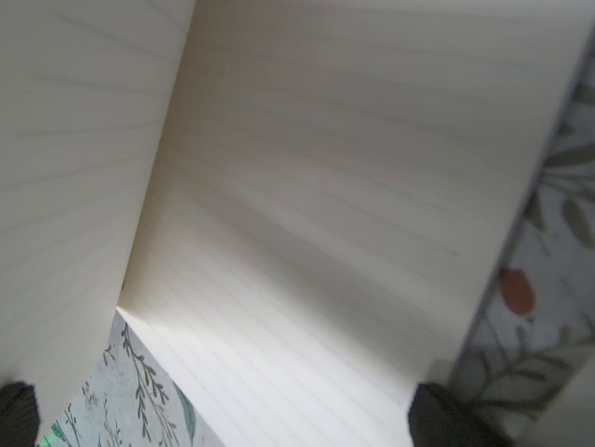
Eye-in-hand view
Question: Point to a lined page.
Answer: (321, 141)

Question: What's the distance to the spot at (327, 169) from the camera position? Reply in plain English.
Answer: That's 4.8 inches.

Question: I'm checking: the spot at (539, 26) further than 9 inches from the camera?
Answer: No.

